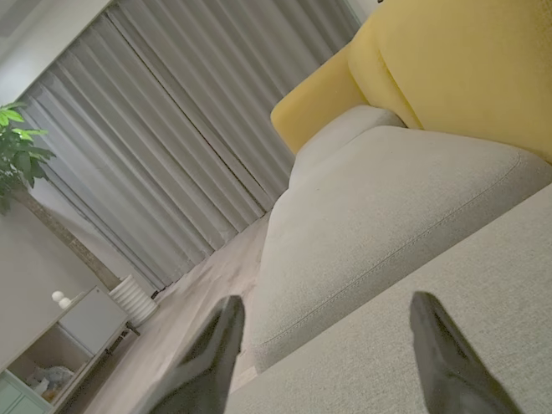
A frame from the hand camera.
The real-world distance between point (57, 295) and point (263, 209) is approximately 1.77 metres.
Of point (33, 80) and point (57, 295), the one nearer the lens is point (57, 295).
The segment joining point (100, 131) and point (219, 275) has a length of 1.78 metres.
From where the picture was taken, point (216, 195) is about 3.87 metres away.
From the camera's viewpoint, the closer of point (219, 275) and point (263, 209) is point (219, 275).
The distance separating point (216, 195) and point (33, 80) is roughly 1.70 metres.
The distance between the lens and point (100, 131) is 3.83 metres.
